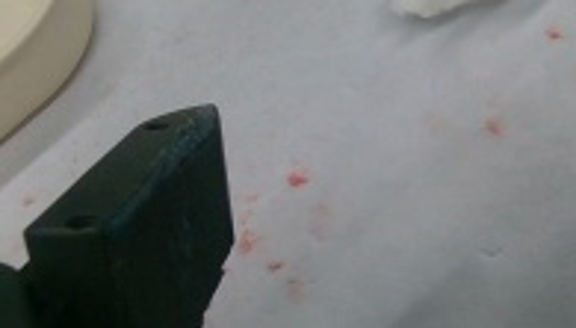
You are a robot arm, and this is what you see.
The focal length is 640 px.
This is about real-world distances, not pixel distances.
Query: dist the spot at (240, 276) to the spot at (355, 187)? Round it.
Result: approx. 3 cm
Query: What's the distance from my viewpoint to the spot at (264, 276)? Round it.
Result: approx. 14 cm
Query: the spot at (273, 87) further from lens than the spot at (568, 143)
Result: yes
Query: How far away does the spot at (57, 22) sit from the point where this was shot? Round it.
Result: approx. 18 cm
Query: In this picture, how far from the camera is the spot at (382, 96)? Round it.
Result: approx. 15 cm
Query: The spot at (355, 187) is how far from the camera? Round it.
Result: approx. 14 cm
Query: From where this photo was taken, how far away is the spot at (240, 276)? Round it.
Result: approx. 14 cm
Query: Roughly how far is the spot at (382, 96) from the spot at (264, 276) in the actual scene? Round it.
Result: approx. 5 cm
